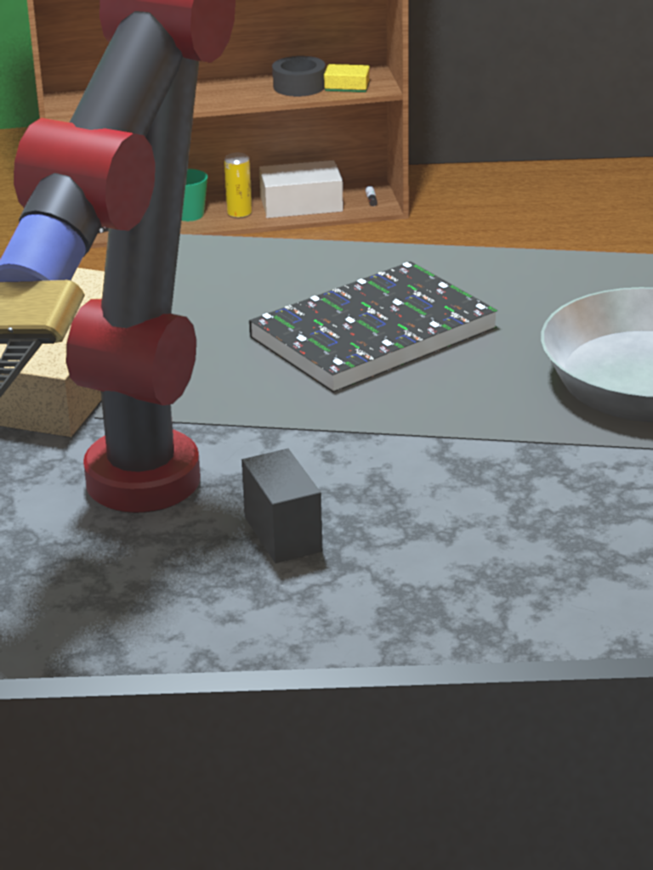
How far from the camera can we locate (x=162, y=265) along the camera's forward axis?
180.2cm

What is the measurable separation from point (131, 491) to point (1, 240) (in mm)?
2379

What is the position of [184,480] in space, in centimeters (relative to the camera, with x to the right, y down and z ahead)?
(-13.9, 4.4, 188.1)

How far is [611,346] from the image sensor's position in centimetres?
212.6

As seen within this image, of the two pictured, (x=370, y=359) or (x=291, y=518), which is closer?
(x=291, y=518)

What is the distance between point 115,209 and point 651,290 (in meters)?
0.72

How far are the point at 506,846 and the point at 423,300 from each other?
3.154ft

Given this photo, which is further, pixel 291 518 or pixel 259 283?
pixel 259 283

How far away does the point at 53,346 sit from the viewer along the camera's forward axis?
202.0 cm

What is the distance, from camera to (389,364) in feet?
6.89

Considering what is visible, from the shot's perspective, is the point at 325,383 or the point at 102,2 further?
the point at 325,383

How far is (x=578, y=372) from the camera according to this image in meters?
2.08

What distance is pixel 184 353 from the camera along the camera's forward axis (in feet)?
6.05

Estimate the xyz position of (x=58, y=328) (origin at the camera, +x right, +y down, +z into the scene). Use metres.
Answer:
(-0.223, -0.089, 1.603)

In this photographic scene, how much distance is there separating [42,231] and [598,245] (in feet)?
8.33

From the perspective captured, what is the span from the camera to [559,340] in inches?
82.72

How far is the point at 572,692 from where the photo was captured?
4.142 feet

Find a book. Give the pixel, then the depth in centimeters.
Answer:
[372,325], 214.1 centimeters
